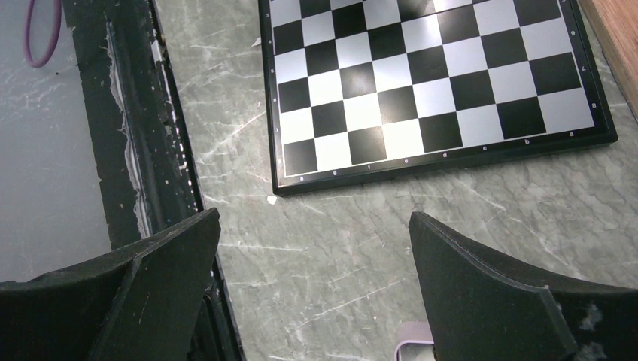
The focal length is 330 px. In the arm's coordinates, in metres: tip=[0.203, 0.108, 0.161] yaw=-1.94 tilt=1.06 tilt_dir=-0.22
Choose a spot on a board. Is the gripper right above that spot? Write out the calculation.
Board: pixel (417, 86)
Going straight down, the gripper lands at: (363, 228)
Offset right in the image ≈ 0.053 m
Offset up in the image ≈ 0.123 m
Image right, in the arm's axes = (cos(yaw), sin(yaw)) = (cos(-1.94), sin(-1.94)) = (-0.361, -0.933)
Image up, in the arm's axes = (-sin(yaw), cos(yaw)) = (0.933, -0.361)
Move = offset right × image right + offset up × image up = 0.053 × (-0.361, -0.933) + 0.123 × (0.933, -0.361) = (0.096, -0.094) m
Goal = tip + move = (0.203, 0.108) + (0.096, -0.094) = (0.299, 0.014) m
Length of the move = √(0.096² + (-0.094)²) = 0.134 m
Lined up (within 0.02 m)? 0.134 ≥ 0.02, so no
